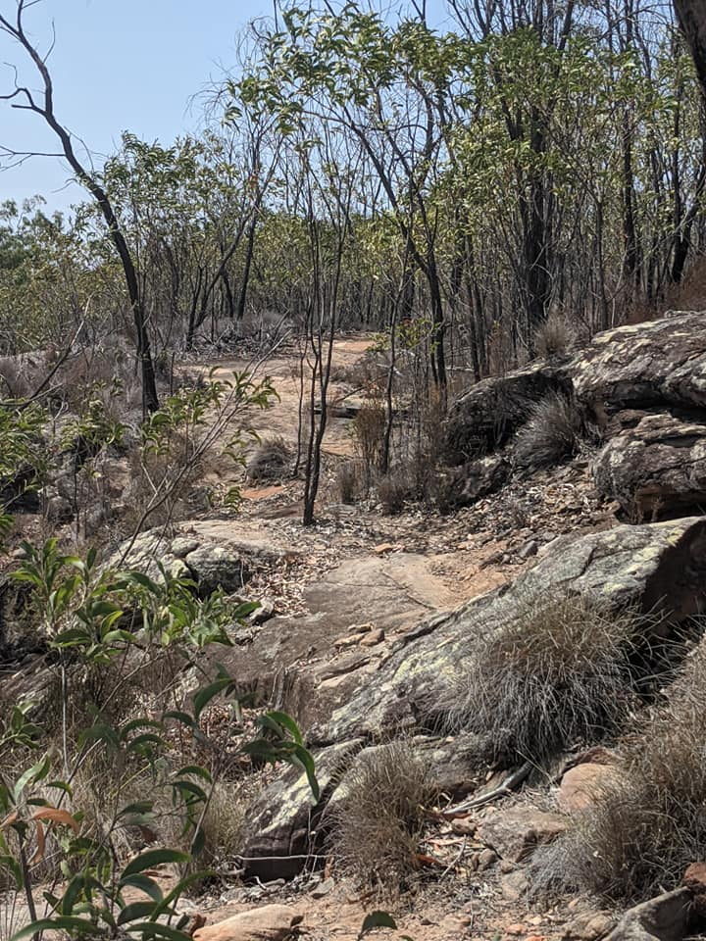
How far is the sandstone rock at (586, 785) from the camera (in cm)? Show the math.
Opposite edges: (607, 764), (567, 814)
Actual size ≈ 23.0 cm
Size in the image = √((607 - 567)² + (814 - 764)²) = 64 px
Focal length ≈ 930 px
Distance from the camera = focal length · actual size / size in the image = 930 · 23.0 / 64 = 334.2 cm
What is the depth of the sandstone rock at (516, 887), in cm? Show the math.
Opposite edges: (514, 870), (514, 901)
Actual size ≈ 10.4 cm
Size in the image = 901 - 870 = 31 px
Distance from the camera = focal length · actual size / size in the image = 930 · 10.4 / 31 = 312.0 cm
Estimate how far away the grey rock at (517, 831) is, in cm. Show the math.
Opposite edges: (497, 855), (559, 814)
Actual size ≈ 26.7 cm
Size in the image = √((559 - 497)² + (855 - 814)²) = 74 px
Distance from the camera = focal length · actual size / size in the image = 930 · 26.7 / 74 = 335.6 cm
